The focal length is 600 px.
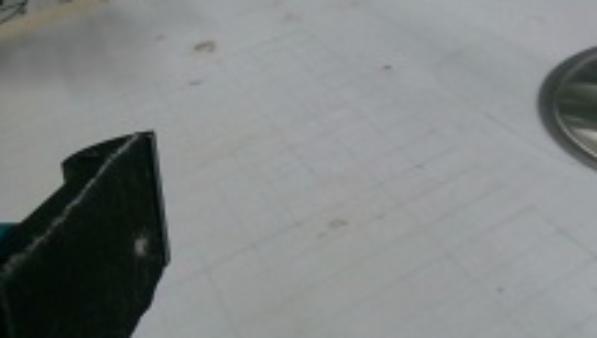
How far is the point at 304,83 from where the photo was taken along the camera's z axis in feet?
1.31

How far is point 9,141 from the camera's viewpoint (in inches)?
16.30

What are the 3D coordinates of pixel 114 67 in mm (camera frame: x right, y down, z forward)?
(-142, -80, 476)

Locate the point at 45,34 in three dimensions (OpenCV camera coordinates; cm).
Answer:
(-22.7, -12.3, 55.7)

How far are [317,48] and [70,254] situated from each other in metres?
0.38

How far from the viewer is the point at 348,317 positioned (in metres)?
0.24

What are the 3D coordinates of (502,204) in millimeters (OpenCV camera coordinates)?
(96, 17, 274)

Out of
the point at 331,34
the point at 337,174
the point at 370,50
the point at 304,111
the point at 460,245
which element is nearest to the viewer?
the point at 460,245

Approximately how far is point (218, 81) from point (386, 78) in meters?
0.12

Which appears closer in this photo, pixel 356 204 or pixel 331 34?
pixel 356 204

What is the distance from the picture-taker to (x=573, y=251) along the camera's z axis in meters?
0.24

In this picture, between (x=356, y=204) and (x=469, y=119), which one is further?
(x=469, y=119)

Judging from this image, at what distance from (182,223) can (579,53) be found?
257 mm

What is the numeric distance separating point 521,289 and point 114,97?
1.023 feet

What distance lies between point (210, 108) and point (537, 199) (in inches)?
8.53

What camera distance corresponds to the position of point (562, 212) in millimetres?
262

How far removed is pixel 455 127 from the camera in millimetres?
328

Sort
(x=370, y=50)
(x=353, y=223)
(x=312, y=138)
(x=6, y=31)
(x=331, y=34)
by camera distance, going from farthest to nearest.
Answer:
(x=6, y=31) → (x=331, y=34) → (x=370, y=50) → (x=312, y=138) → (x=353, y=223)

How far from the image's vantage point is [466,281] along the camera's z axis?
244 mm

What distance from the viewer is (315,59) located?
42.1 centimetres

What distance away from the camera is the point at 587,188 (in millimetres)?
271

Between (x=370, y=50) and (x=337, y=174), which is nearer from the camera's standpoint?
(x=337, y=174)

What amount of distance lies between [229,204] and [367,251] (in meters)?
0.08
